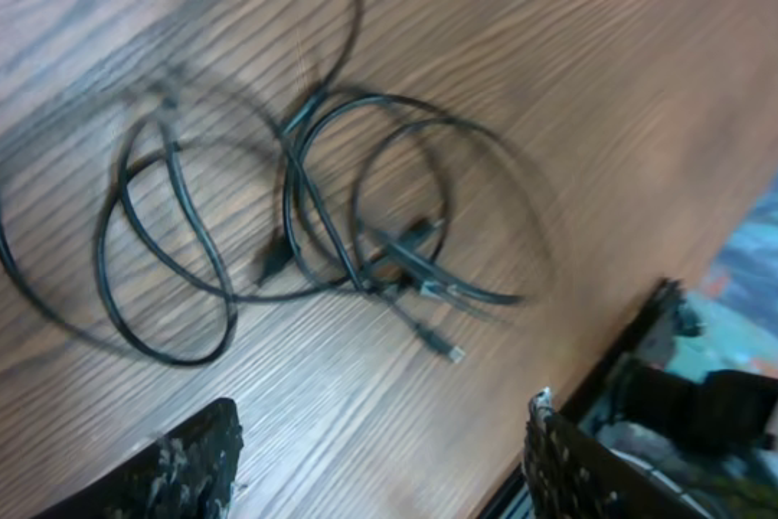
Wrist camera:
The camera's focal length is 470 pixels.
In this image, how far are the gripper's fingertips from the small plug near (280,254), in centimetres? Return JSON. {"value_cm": 22}
